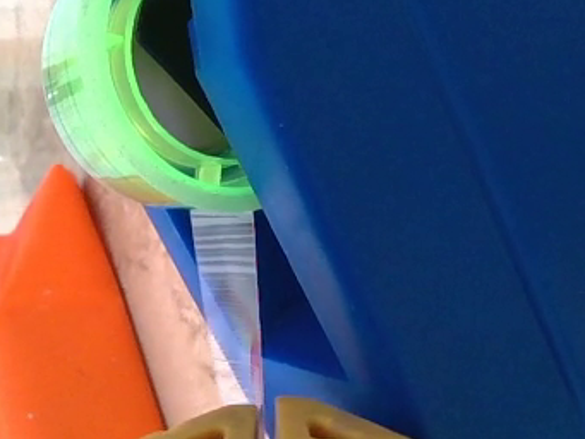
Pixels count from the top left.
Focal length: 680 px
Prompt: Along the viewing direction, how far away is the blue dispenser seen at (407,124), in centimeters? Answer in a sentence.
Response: The distance between the lens and the blue dispenser seen at (407,124) is 8.1 cm.

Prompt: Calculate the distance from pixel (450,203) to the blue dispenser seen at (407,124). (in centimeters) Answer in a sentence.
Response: The Euclidean distance from pixel (450,203) to the blue dispenser seen at (407,124) measures 1.1 cm.

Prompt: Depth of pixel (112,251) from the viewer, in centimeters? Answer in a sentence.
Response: The camera sees pixel (112,251) at a depth of 32.6 cm.

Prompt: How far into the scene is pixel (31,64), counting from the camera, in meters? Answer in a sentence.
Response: Looking through the camera, pixel (31,64) is about 0.394 m away.

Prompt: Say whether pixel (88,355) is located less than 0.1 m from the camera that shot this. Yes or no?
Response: no

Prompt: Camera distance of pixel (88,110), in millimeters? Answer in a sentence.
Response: The range from the camera to pixel (88,110) is 82 mm.

